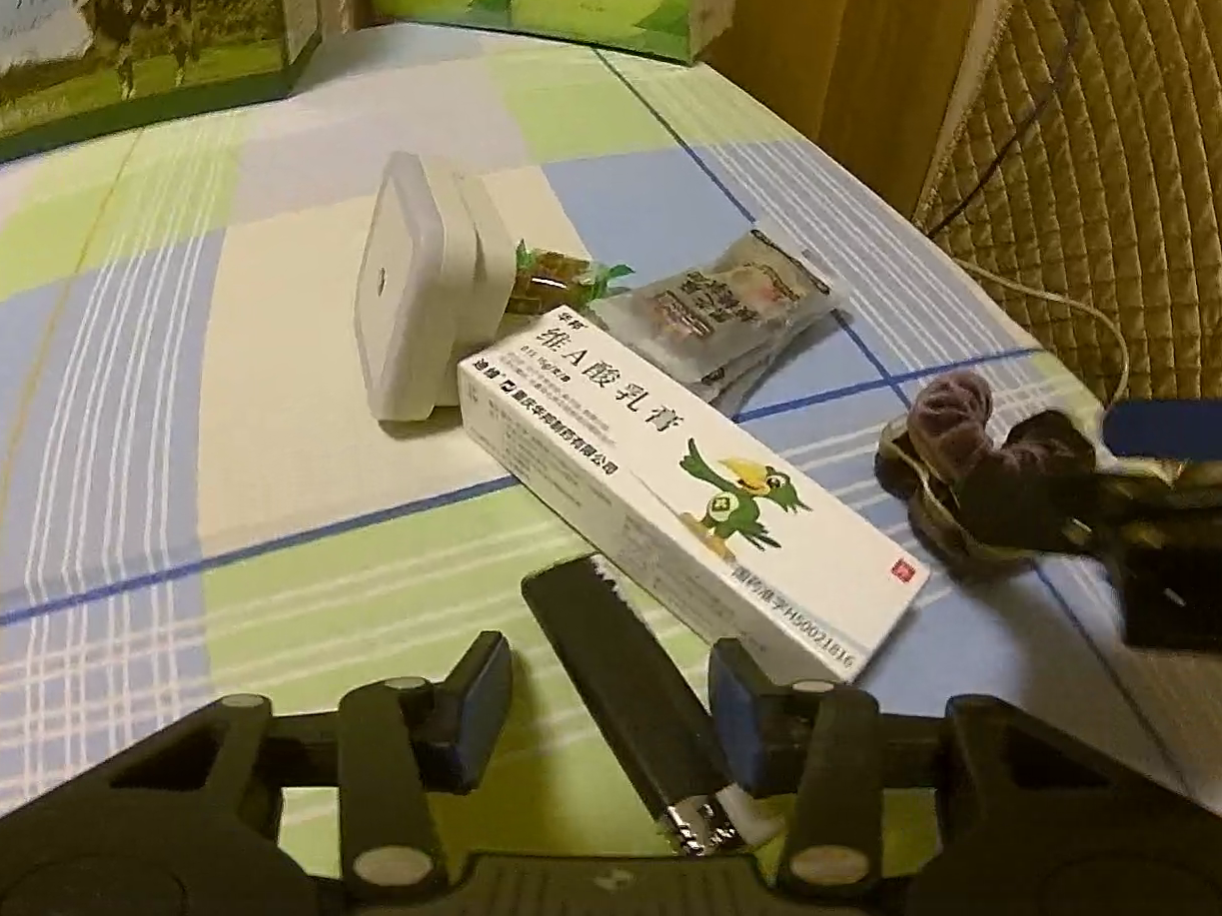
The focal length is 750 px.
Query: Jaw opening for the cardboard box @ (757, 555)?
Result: Somewhere near 4.5 centimetres.
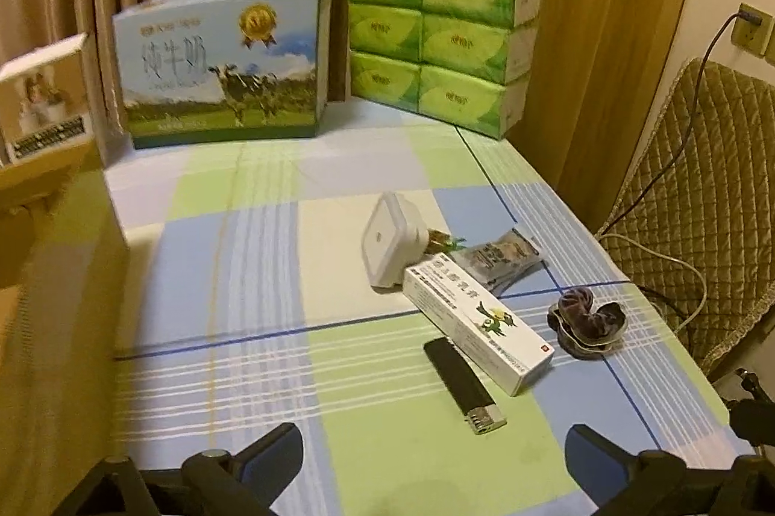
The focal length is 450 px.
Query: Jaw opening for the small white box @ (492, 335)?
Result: Somewhere near 4.6 centimetres.
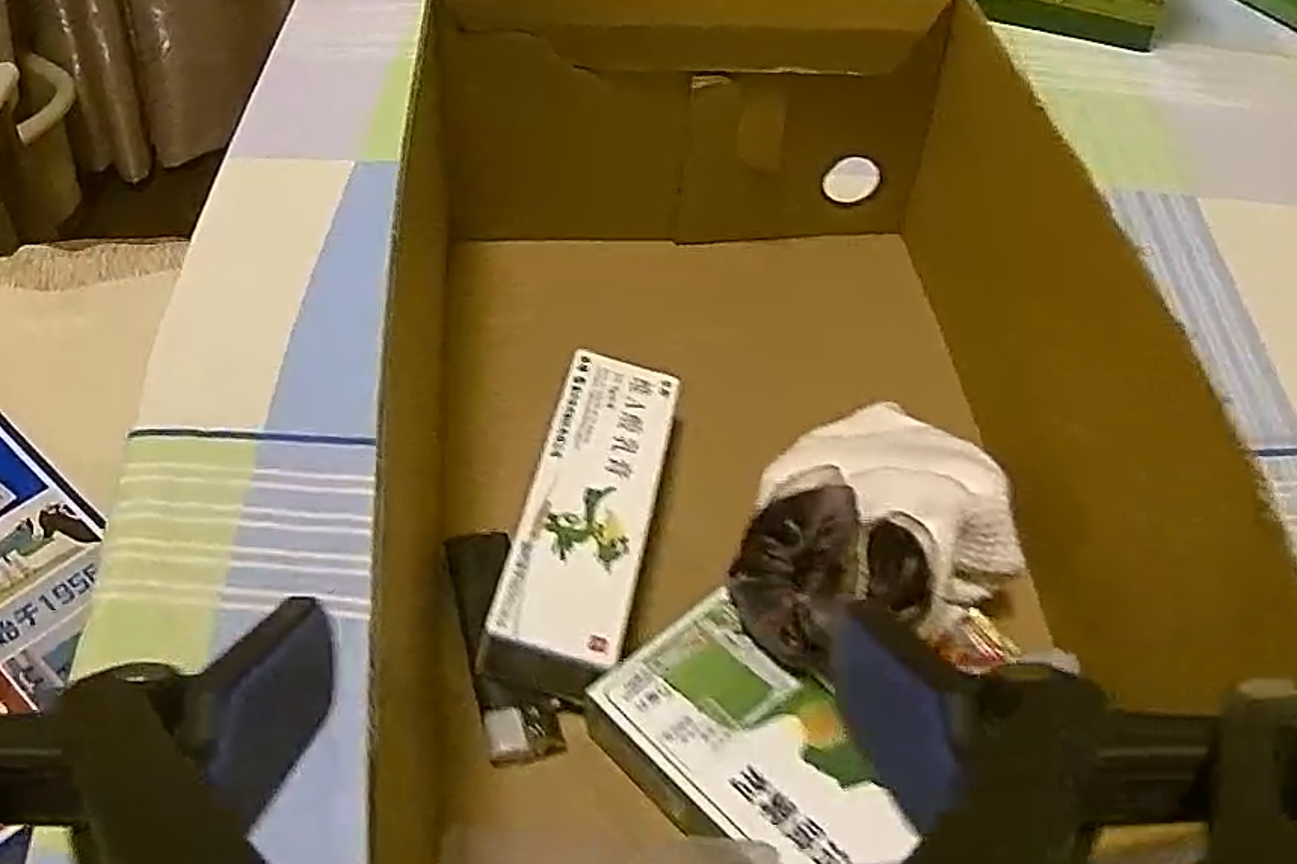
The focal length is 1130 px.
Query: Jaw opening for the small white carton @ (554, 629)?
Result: Somewhere near 3.8 centimetres.
